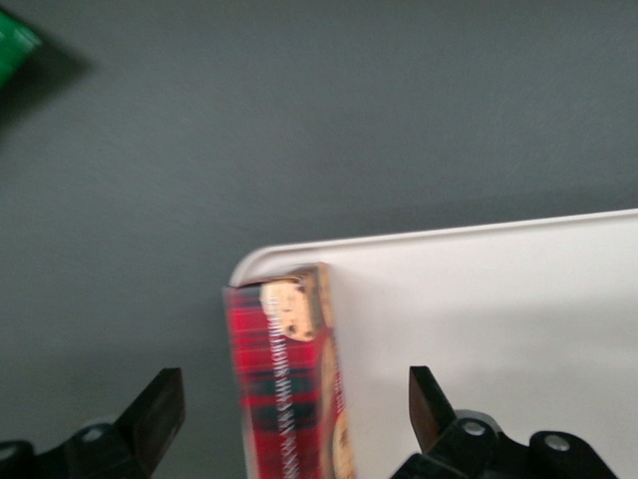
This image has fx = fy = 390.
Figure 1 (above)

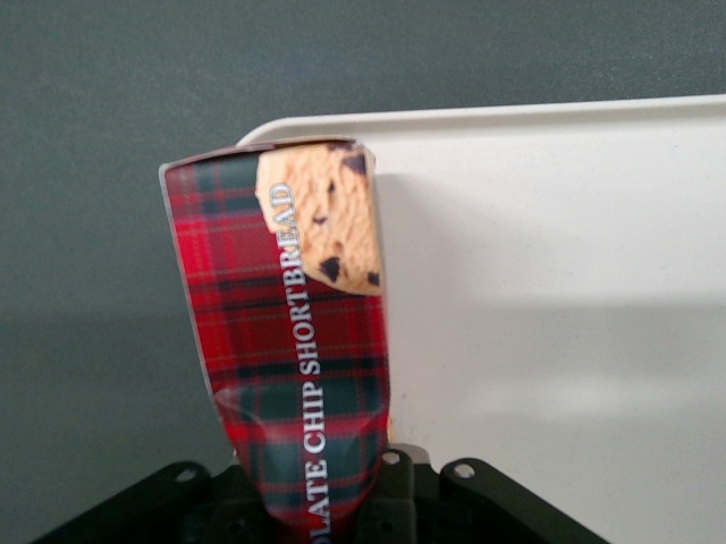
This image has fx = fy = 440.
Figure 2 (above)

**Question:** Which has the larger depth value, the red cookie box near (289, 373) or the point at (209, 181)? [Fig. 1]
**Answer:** The point at (209, 181).

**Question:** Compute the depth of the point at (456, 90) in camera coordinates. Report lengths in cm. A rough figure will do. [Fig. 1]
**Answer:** About 26 cm.

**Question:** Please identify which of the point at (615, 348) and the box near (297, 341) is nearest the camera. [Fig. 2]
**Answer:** The box near (297, 341).

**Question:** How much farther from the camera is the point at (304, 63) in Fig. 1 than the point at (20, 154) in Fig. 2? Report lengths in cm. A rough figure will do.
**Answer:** 7 cm.

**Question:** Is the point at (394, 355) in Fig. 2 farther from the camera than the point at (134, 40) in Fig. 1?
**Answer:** No.

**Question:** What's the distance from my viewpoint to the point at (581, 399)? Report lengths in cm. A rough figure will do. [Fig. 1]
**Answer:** About 25 cm.

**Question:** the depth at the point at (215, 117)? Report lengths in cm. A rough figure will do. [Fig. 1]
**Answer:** About 27 cm.

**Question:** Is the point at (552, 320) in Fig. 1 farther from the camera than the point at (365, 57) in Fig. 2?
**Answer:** Yes.

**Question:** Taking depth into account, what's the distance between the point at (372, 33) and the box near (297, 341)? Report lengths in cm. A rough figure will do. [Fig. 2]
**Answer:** About 14 cm.

